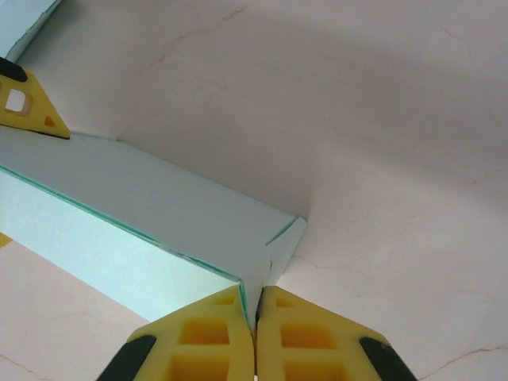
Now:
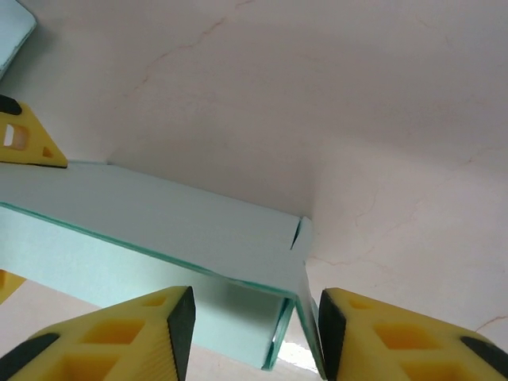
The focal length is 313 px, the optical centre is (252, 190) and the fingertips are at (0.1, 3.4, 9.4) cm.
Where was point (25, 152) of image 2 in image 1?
[26, 119]
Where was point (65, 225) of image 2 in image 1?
[50, 192]
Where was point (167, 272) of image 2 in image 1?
[136, 249]
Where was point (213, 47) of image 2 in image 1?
[230, 34]
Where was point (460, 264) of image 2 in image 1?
[451, 288]
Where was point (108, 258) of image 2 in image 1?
[86, 229]
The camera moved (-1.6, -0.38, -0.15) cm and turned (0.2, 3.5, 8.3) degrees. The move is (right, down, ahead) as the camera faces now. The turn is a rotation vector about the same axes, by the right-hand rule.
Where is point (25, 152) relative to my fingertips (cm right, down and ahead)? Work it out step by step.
Match in image 1: (26, 119)
Lens distortion: small
Corrected for the turn = (26, 119) rotated by (-0.2, -3.5, -8.3) degrees = (-13, 153)
Disparity in x = -13 - 25 = -38 px
Pixels from centre = -13 - 252 = -265 px
Depth = (focal length × move right - pixels from centre × move ahead) / disparity = (313 × (-1.6) - (-265) × (-0.15)) / (-38) = (-500.8 - 39.75) / (-38) = -540.55 / (-38) = 14.2 cm
Right of the camera ≈ -10.5 cm
Down from the camera ≈ -1.7 cm
From the fingertips = (right, down, depth) - fingertips = (-10.5, -1.7, 14.2) - (0.1, 3.4, 9.4) = (-10.6, -5.1, 4.8) cm
Between the fingers? no
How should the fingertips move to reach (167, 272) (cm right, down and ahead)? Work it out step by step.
Match in image 1: (136, 249)
Lens distortion: small
Corrected for the turn = (136, 249) rotated by (-0.2, -3.5, -8.3) degrees = (124, 270)
Disparity in x = 124 - 167 = -43 px
Pixels from centre = 124 - 252 = -128 px
Depth = (focal length × move right - pixels from centre × move ahead) / disparity = (313 × (-1.6) - (-128) × (-0.15)) / (-43) = (-500.8 - 19.2) / (-43) = -520 / (-43) = 12.1 cm
Right of the camera = (x - centre x) × depth / focal length = (167 - 252) × 12.1 / 313 = -3.3 cm
Down from the camera = (y - centre y) × depth / focal length = (272 - 190) × 12.1 / 313 = 3.2 cm
From the fingertips = (right, down, depth) - fingertips = (-3.3, 3.2, 12.1) - (0.1, 3.4, 9.4) = (-3.4, -0.2, 2.7) cm
Between the fingers? no
